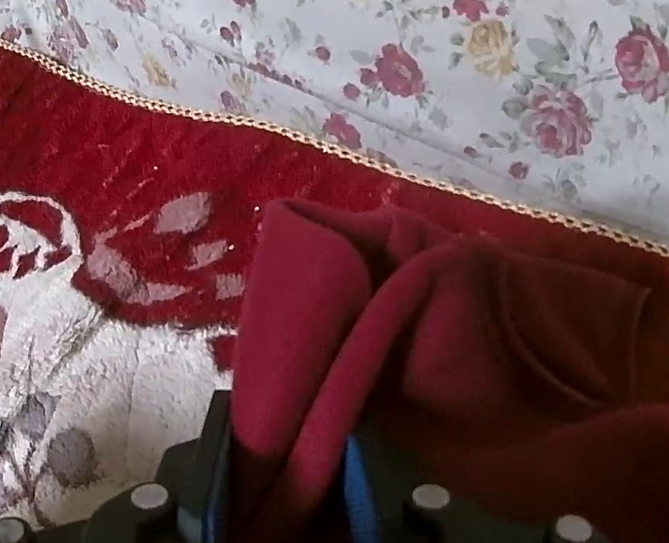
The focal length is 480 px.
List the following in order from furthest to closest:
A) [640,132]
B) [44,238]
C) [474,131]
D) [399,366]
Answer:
[44,238]
[474,131]
[640,132]
[399,366]

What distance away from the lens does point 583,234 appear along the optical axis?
7.74 inches

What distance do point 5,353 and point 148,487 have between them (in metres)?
0.169

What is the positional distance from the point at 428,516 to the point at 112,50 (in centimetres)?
34.4

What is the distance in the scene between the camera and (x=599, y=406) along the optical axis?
0.134m

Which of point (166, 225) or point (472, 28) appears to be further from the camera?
point (166, 225)

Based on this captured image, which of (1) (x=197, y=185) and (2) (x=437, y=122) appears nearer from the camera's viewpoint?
(2) (x=437, y=122)

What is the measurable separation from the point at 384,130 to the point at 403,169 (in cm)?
2.2

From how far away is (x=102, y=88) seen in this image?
306 mm

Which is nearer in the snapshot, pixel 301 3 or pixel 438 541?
pixel 438 541

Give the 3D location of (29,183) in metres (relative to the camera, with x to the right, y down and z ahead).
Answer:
(-0.216, -0.065, 0.285)

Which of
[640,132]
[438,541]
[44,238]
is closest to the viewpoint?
[438,541]

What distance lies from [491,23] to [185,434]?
19.9cm

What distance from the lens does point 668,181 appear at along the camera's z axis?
161 mm

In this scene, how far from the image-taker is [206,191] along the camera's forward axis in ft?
0.775

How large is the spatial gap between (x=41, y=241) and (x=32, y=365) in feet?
0.377

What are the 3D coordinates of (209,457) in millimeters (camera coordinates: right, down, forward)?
(-24, 36, 85)

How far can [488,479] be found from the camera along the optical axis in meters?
0.119

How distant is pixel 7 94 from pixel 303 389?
346mm

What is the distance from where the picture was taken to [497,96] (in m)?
0.185

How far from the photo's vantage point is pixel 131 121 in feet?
0.955

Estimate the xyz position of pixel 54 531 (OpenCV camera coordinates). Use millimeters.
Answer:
(-48, 46, 63)

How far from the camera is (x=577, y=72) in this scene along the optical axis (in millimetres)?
161
